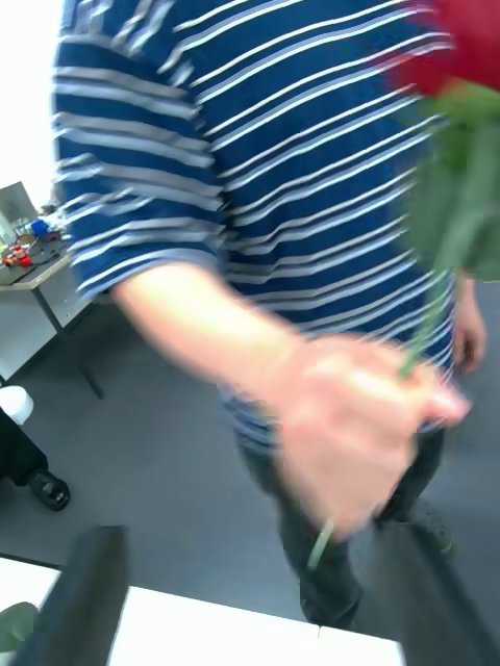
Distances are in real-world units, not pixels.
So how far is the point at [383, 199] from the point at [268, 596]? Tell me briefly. It comes to 116.0 centimeters.
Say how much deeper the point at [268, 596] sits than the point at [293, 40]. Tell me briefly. 82.7 centimeters, approximately.
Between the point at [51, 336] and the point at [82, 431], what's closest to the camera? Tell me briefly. The point at [82, 431] is nearer the lens.
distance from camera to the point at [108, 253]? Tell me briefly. I'd say 31.5 centimeters.
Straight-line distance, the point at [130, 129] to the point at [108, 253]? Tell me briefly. I get 9.7 centimeters.
